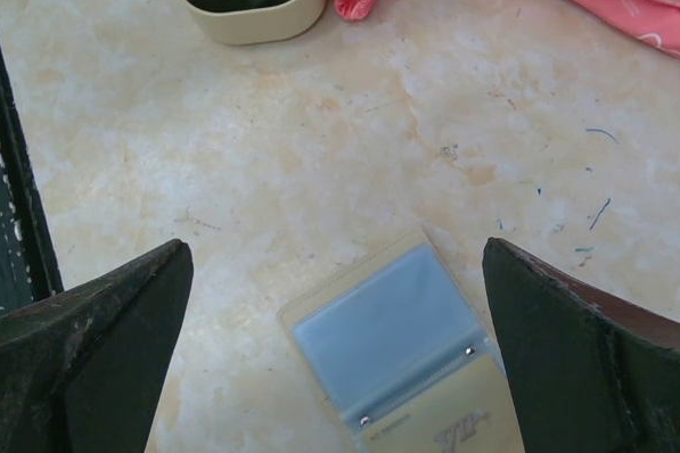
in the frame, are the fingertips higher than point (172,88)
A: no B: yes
A
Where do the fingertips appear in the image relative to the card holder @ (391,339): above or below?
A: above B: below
A
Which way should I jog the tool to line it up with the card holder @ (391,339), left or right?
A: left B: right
B
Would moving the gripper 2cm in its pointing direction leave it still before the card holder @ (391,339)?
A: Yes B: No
A
